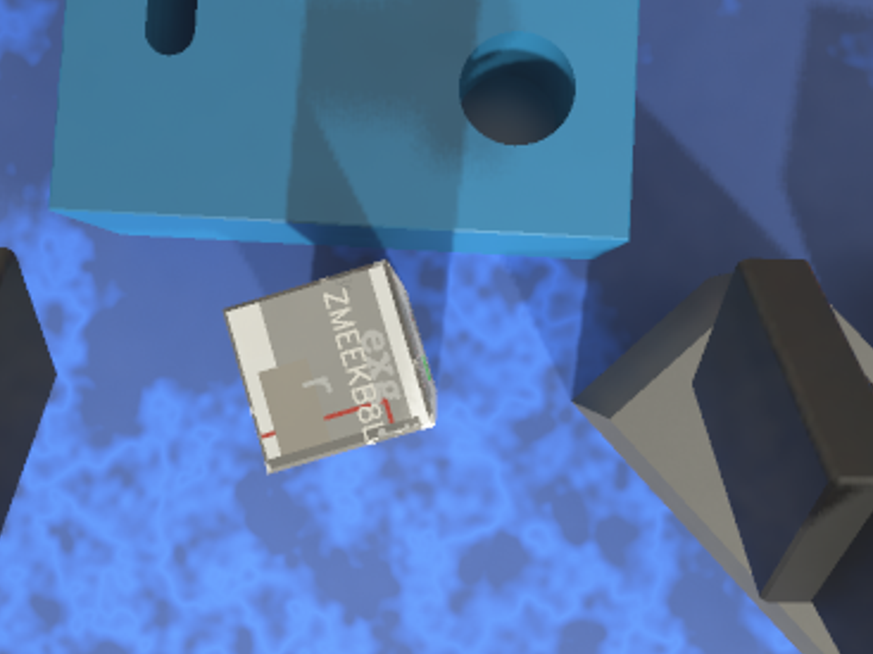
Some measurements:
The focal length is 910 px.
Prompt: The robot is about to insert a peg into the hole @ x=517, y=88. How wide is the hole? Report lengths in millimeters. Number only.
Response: 26

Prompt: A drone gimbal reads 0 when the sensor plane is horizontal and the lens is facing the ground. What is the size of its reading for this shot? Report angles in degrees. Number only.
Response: 1

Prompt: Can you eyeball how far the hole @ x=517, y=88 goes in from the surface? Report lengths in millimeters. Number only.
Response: 34

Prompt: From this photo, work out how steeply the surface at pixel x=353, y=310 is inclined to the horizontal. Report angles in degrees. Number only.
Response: 0

